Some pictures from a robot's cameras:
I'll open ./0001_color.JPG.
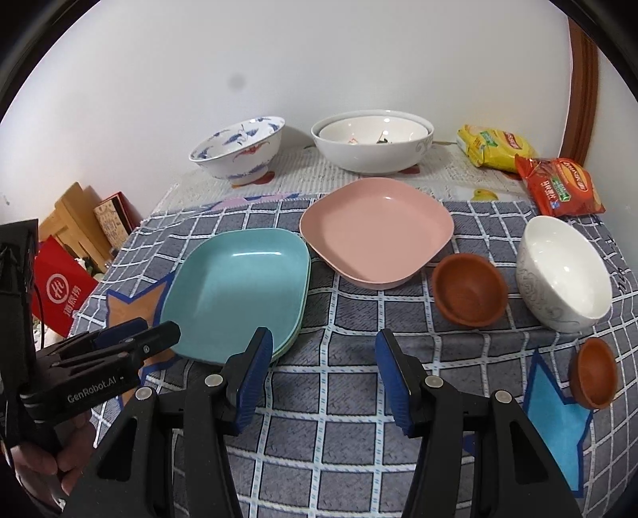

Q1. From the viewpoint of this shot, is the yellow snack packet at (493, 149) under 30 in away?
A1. Yep

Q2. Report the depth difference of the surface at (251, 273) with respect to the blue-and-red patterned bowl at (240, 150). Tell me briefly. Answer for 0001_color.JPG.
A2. Looks like -2.6 in.

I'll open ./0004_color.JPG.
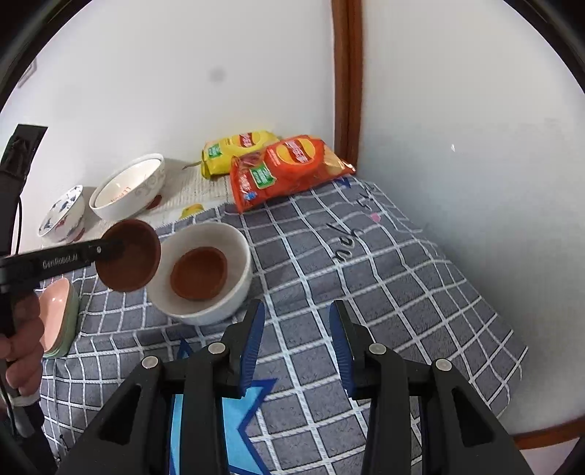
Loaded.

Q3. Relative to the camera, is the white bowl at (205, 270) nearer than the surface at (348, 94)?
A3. Yep

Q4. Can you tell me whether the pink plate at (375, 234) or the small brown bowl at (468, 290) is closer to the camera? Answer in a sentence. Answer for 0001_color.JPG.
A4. The small brown bowl sits closer.

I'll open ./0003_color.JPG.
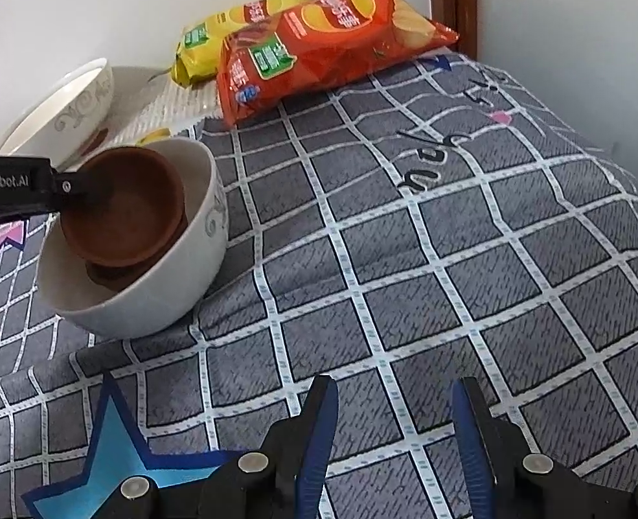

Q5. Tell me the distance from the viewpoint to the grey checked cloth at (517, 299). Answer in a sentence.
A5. The camera is 6.7 in from the grey checked cloth at (517, 299).

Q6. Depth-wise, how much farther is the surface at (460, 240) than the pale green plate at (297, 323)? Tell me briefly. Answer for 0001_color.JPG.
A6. Something like 2.5 in.

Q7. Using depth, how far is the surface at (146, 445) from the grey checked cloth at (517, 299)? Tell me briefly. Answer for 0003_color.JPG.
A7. 7.7 in

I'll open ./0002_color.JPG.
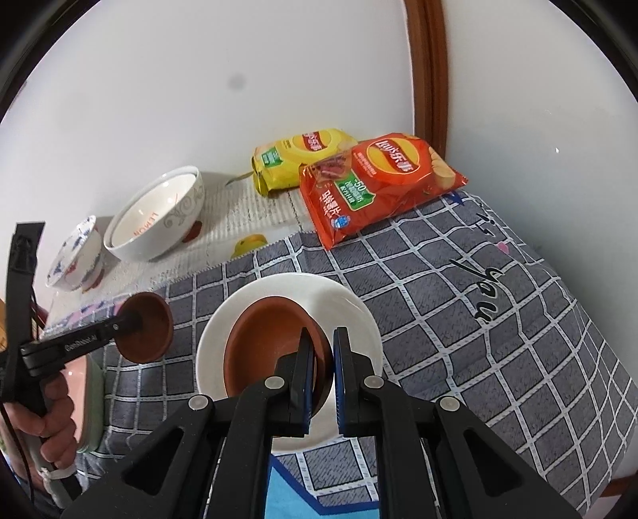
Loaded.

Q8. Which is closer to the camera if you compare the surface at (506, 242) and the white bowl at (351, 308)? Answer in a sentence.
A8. Pretty sure it's the white bowl at (351, 308).

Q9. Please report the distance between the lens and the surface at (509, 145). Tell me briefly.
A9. Roughly 10.8 in.

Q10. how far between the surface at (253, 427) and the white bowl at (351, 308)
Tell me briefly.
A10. Around 4.4 in, point to point.

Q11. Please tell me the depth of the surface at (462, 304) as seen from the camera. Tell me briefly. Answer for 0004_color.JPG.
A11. Maybe 9.2 in.

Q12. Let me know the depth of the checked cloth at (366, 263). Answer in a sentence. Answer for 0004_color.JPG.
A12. I'd estimate 10.2 in.

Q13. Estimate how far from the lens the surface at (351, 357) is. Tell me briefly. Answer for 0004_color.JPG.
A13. 2.9 in.

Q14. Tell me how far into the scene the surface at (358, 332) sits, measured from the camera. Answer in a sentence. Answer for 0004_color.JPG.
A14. The camera is 3.4 in from the surface at (358, 332).

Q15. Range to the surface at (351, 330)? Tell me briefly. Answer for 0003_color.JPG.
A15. 7.2 in or so.

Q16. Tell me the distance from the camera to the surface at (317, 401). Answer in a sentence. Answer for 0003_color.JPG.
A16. It's roughly 4.0 in from the lens.

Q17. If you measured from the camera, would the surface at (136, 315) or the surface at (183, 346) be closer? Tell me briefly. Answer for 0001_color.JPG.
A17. Going with the surface at (183, 346).

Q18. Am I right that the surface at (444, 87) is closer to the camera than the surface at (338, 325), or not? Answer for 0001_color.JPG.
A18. Nope

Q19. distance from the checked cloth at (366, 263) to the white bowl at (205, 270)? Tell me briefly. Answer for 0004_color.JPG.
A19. Straight line: 7.4 in.

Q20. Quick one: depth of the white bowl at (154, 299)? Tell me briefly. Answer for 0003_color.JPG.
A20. 6.7 in from the camera.

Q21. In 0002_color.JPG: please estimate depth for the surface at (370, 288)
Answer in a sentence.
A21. Its depth is about 8.6 in.

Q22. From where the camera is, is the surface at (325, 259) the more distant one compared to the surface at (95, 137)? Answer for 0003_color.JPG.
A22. Nope

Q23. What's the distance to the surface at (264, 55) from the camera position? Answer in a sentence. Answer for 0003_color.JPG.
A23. The surface at (264, 55) sits about 11.5 in away.

